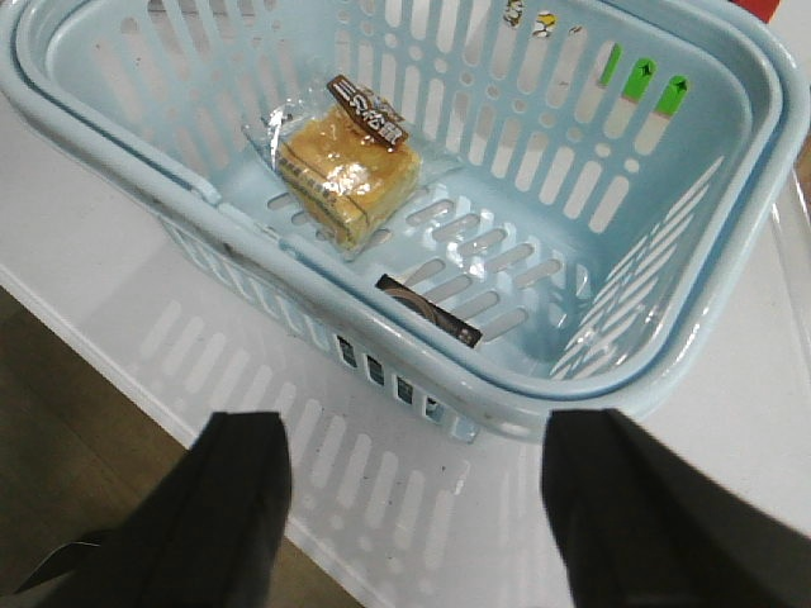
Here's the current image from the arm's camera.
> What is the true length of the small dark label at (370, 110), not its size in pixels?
Approx. 63 mm
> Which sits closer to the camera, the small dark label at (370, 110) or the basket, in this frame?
The basket
